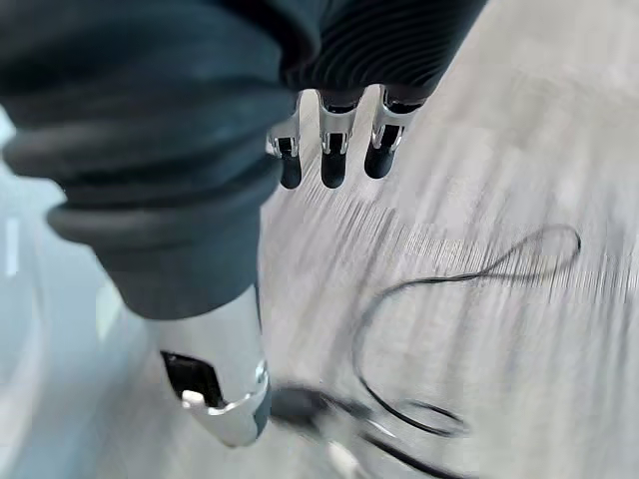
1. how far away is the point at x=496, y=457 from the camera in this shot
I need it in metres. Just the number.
0.483
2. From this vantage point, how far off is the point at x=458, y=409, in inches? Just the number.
20.1
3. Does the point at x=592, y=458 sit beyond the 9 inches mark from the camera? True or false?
True.
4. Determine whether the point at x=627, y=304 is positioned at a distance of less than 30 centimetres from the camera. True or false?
False.
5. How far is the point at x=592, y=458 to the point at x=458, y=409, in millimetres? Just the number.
197
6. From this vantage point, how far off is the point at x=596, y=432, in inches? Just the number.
18.7
